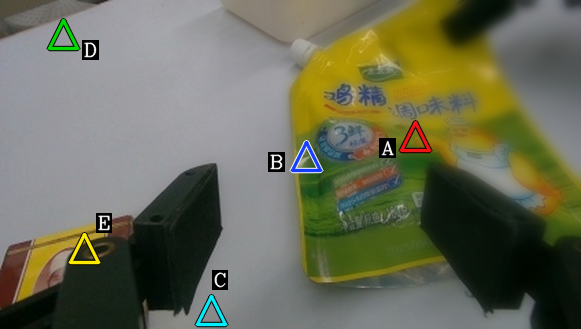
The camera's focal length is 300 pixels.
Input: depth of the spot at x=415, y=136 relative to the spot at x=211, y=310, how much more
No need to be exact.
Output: 3 cm
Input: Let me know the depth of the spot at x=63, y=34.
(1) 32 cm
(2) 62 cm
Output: (1) 32 cm
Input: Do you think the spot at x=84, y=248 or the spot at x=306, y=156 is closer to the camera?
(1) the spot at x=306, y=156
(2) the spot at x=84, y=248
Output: (2) the spot at x=84, y=248
